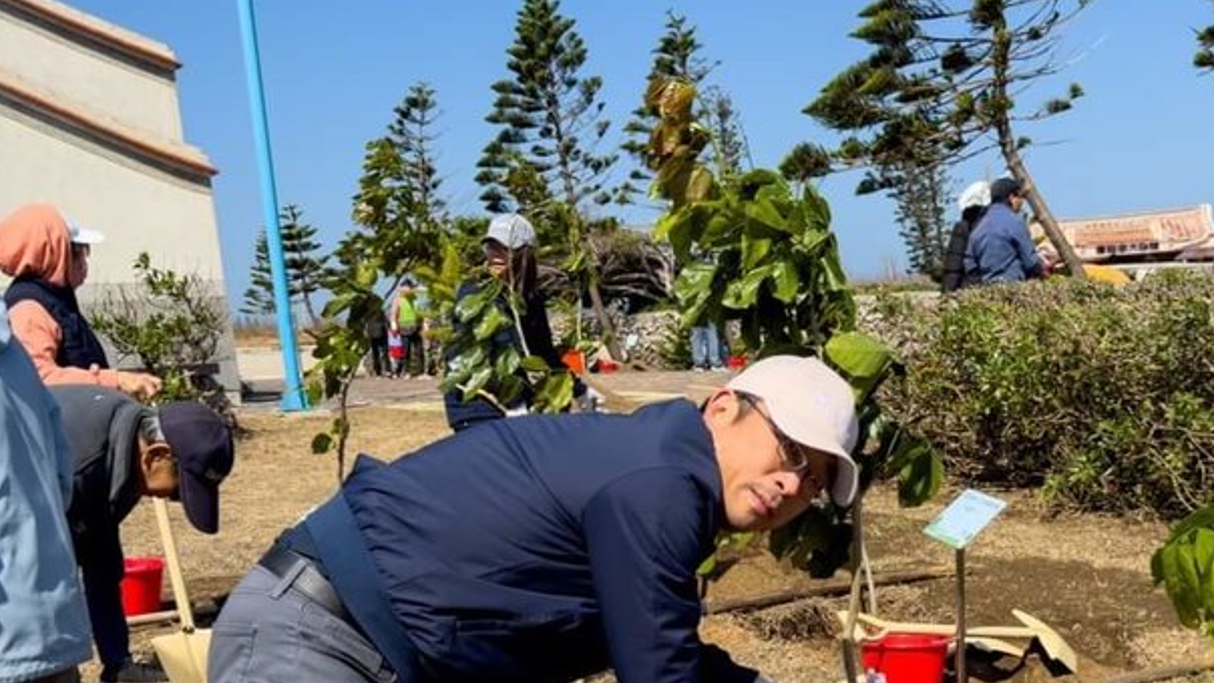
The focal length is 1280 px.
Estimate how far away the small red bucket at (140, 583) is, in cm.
597.7
